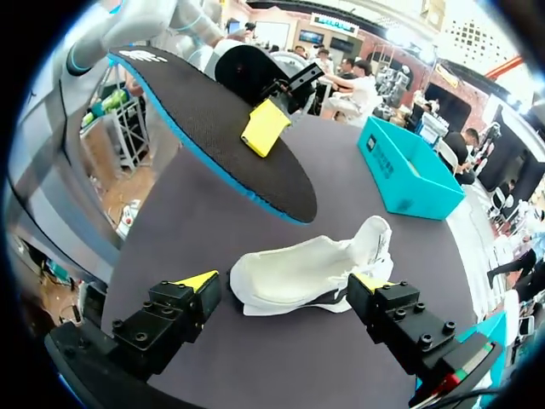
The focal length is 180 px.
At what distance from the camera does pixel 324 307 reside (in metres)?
0.265

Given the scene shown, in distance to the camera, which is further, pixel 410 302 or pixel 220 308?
pixel 220 308

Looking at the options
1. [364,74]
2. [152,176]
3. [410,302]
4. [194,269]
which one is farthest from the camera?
[364,74]

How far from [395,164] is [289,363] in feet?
1.693

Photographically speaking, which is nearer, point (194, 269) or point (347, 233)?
point (194, 269)

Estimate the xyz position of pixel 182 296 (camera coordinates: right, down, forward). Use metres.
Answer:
(-0.045, 0.038, 0.062)

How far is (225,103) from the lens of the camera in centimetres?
10.1

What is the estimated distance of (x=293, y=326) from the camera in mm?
246

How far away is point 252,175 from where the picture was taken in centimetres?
9.0

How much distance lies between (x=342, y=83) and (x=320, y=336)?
8.667 ft

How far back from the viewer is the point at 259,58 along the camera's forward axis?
138 mm

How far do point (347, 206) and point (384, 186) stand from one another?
0.501 ft

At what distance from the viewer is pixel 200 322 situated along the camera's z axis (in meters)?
0.069

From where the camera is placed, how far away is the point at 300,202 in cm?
11.8

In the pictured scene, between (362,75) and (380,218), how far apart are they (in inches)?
99.57

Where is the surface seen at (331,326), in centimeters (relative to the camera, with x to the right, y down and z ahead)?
(8.0, 19.9, 25.1)

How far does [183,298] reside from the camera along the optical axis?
62 millimetres

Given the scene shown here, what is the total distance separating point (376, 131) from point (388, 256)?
43.5cm

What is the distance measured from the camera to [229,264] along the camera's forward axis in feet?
0.984

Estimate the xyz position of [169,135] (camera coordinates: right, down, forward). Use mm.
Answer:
(-607, -389, 748)

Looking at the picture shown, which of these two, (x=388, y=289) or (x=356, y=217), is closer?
(x=388, y=289)

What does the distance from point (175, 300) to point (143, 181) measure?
1878 millimetres

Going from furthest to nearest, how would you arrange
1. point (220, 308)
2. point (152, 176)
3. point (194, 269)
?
point (152, 176), point (194, 269), point (220, 308)
